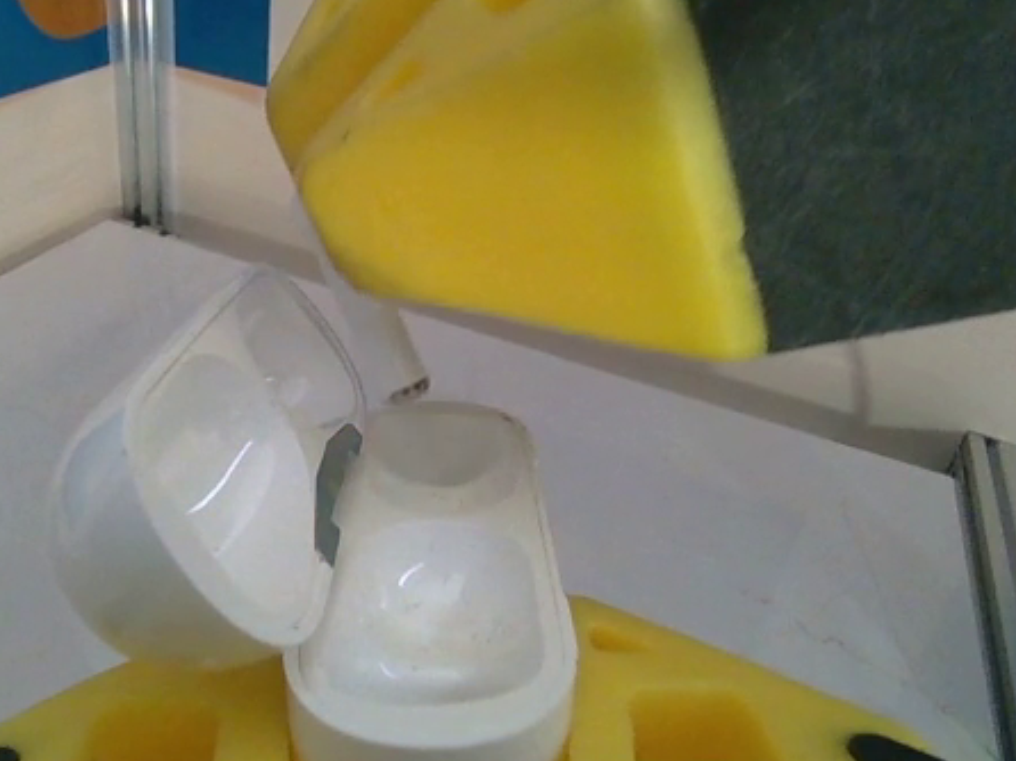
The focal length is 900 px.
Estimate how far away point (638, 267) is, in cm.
6.7
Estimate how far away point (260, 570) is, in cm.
7.2
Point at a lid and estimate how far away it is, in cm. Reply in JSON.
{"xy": [197, 538], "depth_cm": 6.9}
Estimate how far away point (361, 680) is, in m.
0.068
